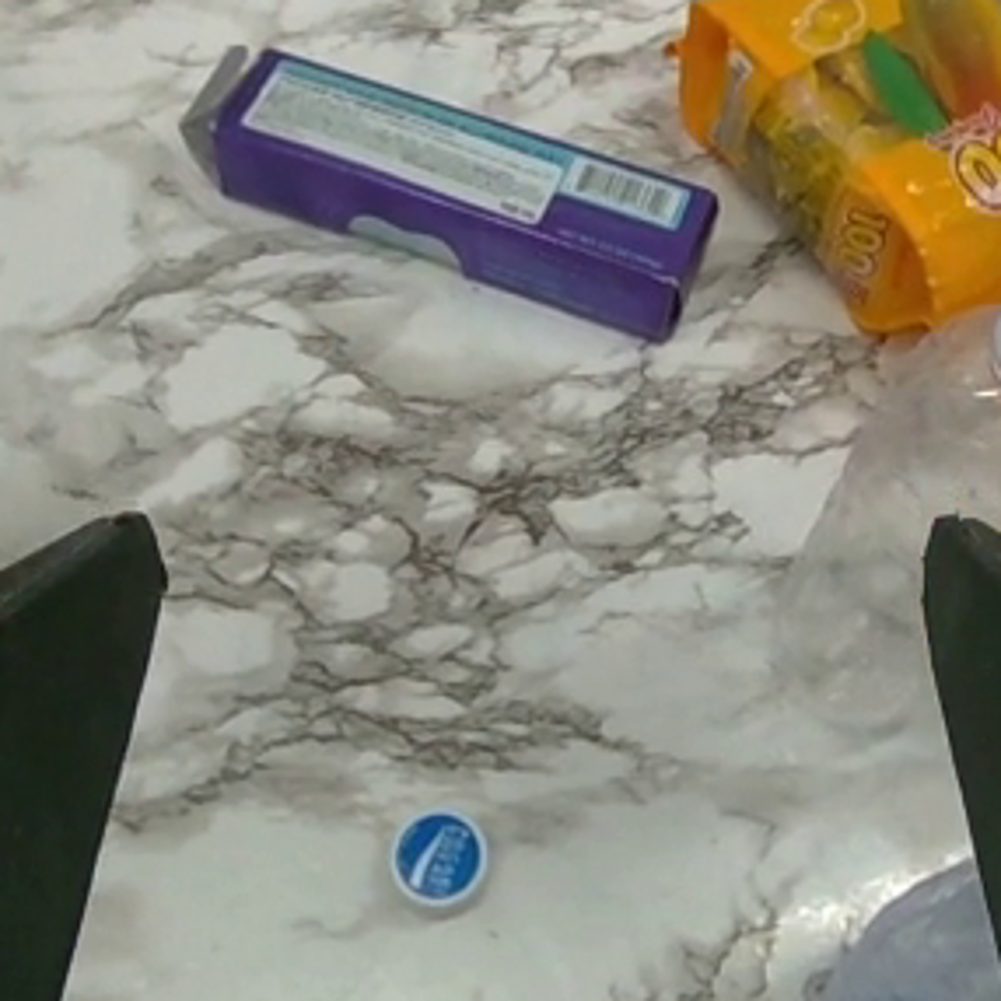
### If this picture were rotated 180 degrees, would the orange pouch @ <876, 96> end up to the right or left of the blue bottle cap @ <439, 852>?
left

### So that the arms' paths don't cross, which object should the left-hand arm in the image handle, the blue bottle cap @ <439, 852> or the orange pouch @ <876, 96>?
the blue bottle cap

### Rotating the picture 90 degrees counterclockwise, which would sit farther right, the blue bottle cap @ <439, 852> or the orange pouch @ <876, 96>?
the blue bottle cap

